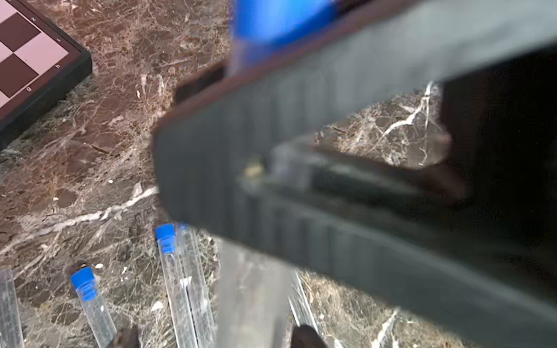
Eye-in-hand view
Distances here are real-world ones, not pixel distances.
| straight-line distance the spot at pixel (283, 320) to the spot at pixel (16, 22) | 349 mm |
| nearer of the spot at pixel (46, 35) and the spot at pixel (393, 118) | The spot at pixel (46, 35) |
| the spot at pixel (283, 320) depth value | 88 mm |
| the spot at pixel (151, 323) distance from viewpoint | 274 mm |
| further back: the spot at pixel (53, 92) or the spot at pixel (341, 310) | The spot at pixel (341, 310) |
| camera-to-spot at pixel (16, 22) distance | 282 mm |
